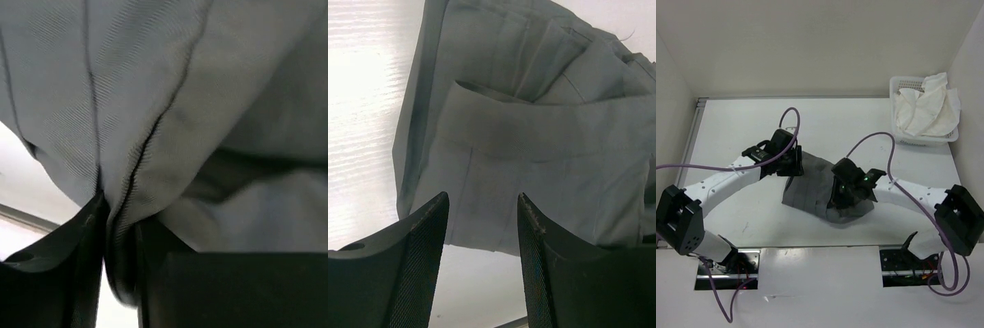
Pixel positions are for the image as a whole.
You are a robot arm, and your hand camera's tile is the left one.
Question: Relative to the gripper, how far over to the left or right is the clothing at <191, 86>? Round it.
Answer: right: 3 centimetres

